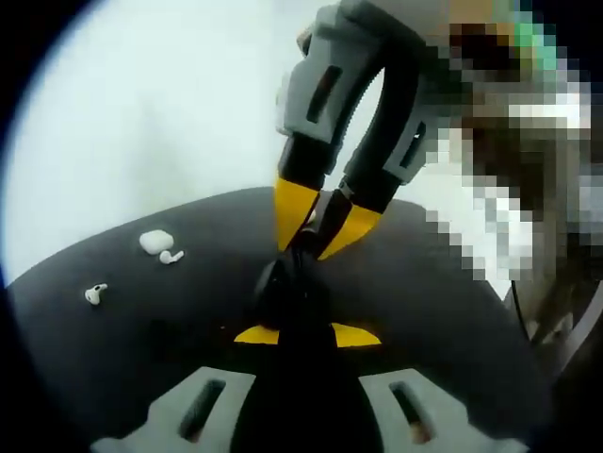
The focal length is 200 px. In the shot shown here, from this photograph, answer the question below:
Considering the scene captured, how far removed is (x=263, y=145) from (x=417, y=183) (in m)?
0.683

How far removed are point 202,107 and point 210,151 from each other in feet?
0.514

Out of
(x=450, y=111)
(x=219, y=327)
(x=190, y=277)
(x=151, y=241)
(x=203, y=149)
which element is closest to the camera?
(x=450, y=111)

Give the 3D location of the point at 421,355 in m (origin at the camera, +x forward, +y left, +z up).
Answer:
(0.092, -0.072, -0.078)

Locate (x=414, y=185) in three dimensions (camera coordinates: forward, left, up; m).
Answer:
(0.727, -0.440, 0.189)

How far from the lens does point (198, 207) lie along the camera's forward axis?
1.492 feet

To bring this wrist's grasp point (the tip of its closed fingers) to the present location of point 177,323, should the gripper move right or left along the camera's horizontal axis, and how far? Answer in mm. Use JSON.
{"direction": "left", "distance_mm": 91}

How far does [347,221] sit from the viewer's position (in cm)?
10.1

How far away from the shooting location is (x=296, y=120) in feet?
0.231

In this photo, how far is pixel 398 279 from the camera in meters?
0.177

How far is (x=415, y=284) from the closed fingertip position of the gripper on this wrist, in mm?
116

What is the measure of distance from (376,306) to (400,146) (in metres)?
0.117

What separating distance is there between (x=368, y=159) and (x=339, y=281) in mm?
115

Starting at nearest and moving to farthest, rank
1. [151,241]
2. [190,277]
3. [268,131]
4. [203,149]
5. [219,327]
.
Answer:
1. [219,327]
2. [190,277]
3. [151,241]
4. [203,149]
5. [268,131]

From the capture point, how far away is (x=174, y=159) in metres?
0.446

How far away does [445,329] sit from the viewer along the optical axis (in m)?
0.109

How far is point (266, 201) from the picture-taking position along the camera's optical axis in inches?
20.72

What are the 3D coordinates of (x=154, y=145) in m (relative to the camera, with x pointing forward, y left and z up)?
(0.370, 0.399, 0.223)

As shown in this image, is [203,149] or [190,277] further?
[203,149]

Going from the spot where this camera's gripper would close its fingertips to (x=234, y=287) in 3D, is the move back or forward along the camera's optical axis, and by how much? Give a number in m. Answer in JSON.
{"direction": "forward", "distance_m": 0.037}

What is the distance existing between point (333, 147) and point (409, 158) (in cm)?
4.1

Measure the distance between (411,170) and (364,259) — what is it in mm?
145

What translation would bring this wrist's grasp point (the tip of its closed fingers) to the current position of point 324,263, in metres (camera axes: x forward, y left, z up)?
(0.085, -0.020, 0.016)

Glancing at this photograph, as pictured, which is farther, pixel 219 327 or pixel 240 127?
pixel 240 127

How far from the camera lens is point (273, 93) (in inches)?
29.65

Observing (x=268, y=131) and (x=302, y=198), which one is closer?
(x=302, y=198)

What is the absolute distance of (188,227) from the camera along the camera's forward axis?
30.4 centimetres
